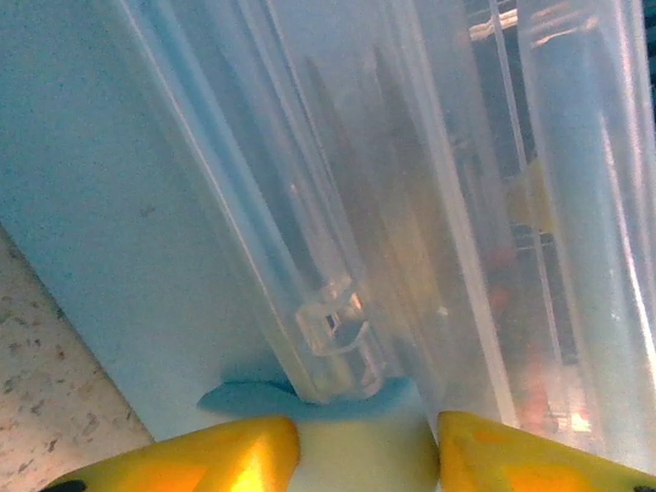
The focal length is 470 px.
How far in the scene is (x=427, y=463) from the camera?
85 millimetres

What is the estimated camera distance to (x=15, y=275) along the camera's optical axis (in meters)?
0.112

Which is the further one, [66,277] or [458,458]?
[66,277]

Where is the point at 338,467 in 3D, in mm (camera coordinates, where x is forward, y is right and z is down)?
(84, 2, 40)

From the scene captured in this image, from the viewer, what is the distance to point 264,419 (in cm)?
8.3

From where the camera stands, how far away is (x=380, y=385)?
0.087m

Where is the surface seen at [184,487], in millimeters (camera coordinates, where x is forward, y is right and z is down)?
(69, -21, 36)

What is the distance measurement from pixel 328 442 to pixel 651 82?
75.5 centimetres

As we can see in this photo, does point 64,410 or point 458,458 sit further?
point 64,410

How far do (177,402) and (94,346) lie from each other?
0.026 meters

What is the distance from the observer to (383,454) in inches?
3.23

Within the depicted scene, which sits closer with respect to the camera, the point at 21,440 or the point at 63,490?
the point at 63,490

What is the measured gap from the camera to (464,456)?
0.071 m

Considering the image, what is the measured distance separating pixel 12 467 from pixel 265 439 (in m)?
0.065

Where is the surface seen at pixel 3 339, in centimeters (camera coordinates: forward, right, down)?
(10.7, -7.2, 2.1)

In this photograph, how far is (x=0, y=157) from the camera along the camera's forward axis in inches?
4.00

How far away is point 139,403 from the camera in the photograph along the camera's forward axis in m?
0.126

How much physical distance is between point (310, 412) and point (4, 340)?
73mm

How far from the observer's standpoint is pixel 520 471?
6.6cm

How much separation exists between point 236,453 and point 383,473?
28 mm

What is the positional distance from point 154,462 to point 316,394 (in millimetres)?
29
